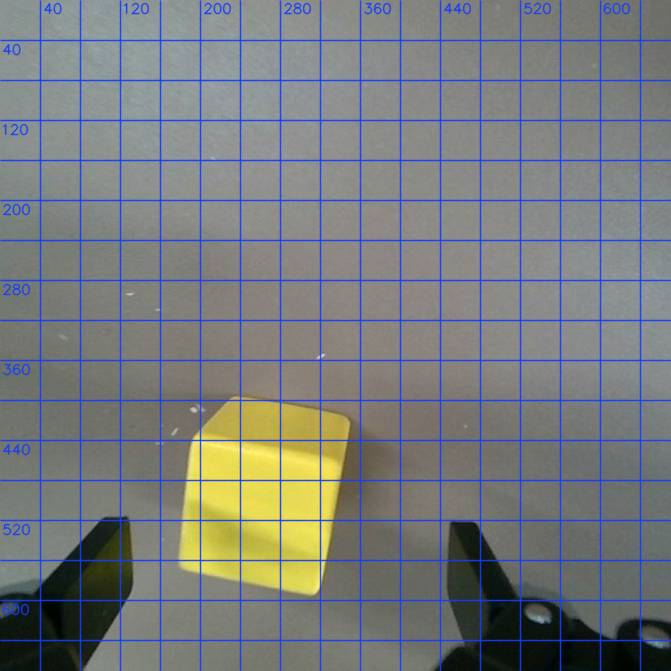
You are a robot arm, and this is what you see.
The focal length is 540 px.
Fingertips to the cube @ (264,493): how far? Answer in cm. Approximately 1.6 centimeters.
